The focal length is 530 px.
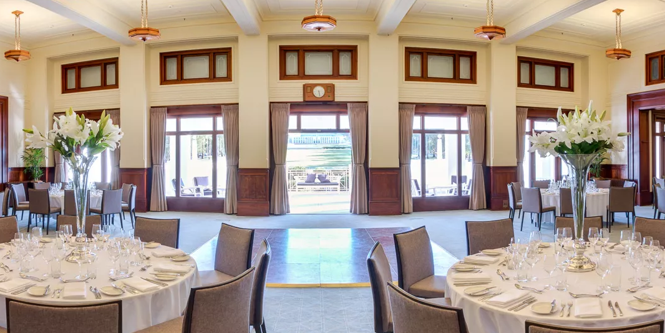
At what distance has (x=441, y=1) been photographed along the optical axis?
10735mm

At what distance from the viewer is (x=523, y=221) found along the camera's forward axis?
10.8 m

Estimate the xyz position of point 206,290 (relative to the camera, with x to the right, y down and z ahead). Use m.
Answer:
(-0.61, 0.60, 2.53)

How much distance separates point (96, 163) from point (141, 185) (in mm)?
1716

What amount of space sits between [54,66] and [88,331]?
1313 cm

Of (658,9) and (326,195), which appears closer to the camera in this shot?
(658,9)

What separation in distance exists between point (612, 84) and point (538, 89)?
7.69 feet

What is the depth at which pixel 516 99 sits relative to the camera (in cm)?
1299

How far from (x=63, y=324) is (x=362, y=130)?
1018cm

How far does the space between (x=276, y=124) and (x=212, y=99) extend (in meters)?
1.66

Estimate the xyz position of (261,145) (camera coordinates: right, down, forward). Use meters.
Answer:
(-1.60, -0.46, 11.87)

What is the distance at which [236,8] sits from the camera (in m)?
9.75

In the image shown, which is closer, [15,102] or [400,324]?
[400,324]

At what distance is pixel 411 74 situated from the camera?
12490 millimetres

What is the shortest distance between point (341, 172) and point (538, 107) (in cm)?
516

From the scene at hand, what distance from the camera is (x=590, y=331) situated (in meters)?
1.94

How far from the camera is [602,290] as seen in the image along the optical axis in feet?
8.72

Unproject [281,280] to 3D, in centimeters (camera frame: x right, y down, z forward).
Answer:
(-56, 123, 564)

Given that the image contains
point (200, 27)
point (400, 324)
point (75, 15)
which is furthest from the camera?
point (200, 27)

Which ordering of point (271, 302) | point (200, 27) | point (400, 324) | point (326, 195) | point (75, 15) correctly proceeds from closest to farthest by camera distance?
point (400, 324) < point (271, 302) < point (75, 15) < point (200, 27) < point (326, 195)

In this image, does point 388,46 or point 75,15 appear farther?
point 388,46

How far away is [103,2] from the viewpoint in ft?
34.0

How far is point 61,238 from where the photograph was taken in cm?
378
